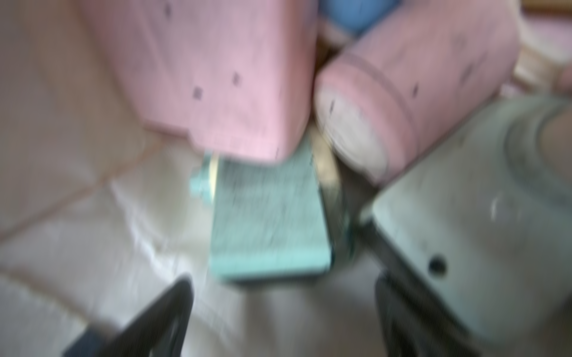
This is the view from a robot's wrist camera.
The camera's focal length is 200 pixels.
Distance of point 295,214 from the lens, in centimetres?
8.5 cm
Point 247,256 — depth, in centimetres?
8.0 cm
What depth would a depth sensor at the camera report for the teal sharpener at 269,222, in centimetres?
8.5 cm
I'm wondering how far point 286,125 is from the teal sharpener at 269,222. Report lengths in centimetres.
3.8 cm
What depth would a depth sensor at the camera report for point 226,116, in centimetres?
7.6 cm
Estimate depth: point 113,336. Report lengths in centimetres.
10.3 cm
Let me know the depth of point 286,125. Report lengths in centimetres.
7.5 cm
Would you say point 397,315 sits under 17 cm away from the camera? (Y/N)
Y
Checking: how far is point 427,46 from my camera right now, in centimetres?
7.1 cm
